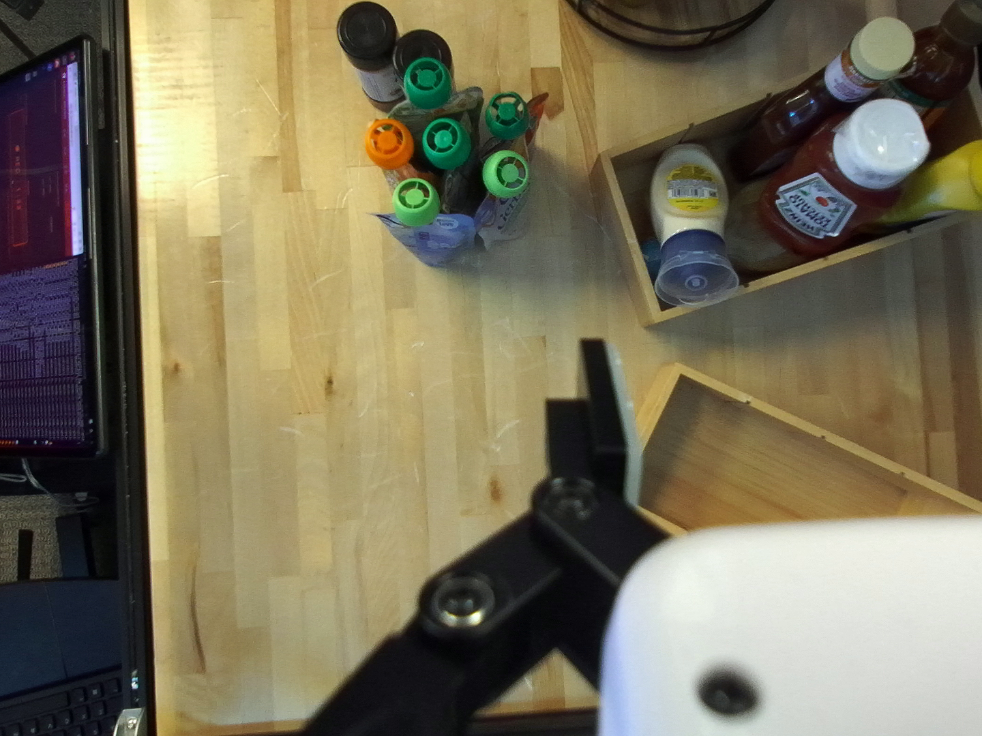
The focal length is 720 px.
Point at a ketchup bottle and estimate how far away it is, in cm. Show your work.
Position in the image: (797, 213)
Endpoints: (796, 152), (857, 227)
Size in the image = √((857 − 796)² + (227 − 152)²) = 97 px
Actual size ≈ 6.9 cm
Distance from the camera = focal length × actual size ÷ size in the image = 720 × 6.9 ÷ 97 = 51.2 cm
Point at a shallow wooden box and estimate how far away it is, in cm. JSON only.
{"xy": [625, 164], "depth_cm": 60.7}
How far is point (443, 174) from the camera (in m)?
0.501
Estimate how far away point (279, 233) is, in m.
0.633
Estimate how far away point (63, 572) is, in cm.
145.7
